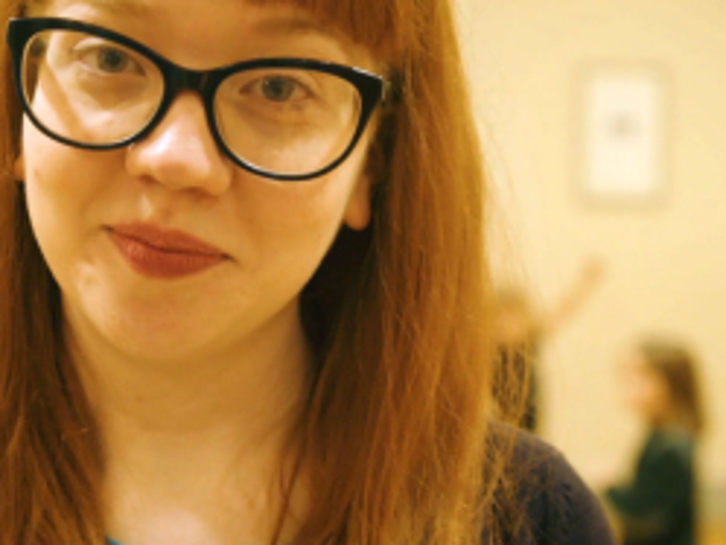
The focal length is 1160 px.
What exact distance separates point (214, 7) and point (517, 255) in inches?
18.0

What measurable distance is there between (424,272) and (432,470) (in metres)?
0.17

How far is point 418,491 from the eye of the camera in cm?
96

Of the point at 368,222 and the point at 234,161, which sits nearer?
the point at 234,161

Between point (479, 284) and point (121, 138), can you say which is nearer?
point (121, 138)

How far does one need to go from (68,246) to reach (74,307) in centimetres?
9

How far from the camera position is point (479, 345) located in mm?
1023

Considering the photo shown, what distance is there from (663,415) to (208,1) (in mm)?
2549

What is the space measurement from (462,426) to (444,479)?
0.16 feet

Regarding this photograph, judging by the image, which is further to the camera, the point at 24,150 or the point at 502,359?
the point at 502,359

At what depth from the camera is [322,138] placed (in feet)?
2.78

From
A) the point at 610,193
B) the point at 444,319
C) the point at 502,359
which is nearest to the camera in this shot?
the point at 444,319

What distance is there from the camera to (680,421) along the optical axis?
10.3 ft

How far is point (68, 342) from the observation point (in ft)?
3.19

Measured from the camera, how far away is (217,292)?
841mm

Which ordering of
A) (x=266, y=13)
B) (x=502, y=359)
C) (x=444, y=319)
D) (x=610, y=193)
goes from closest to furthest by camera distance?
(x=266, y=13)
(x=444, y=319)
(x=502, y=359)
(x=610, y=193)

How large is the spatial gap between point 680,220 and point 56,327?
534 cm

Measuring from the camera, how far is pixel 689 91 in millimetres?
5978

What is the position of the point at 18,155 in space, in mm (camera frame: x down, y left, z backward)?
(-98, 287, -939)

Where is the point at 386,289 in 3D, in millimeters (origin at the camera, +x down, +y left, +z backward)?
(15, -18, -987)

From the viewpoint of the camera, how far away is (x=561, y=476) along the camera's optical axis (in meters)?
0.98

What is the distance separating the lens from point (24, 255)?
961 mm

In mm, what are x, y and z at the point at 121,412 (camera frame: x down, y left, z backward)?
(116, 200, -939)
